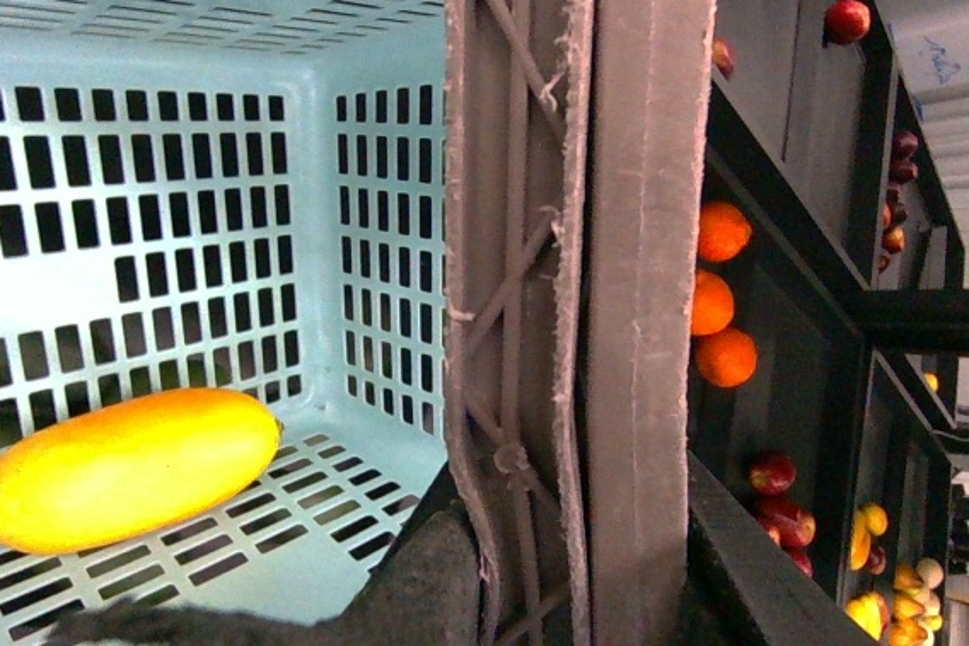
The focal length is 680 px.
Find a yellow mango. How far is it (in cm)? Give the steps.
Pixel: (125, 466)
Opposite edges: (103, 407), (145, 533)
Size in the image = √((145 − 103)² + (533 − 407)²) = 133 px
Real size ≈ 5.7 cm
Depth = focal length × real size / size in the image = 680 × 5.7 / 133 = 29.1 cm
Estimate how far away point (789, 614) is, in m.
0.06
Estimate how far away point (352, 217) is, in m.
0.36
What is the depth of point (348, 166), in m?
0.35
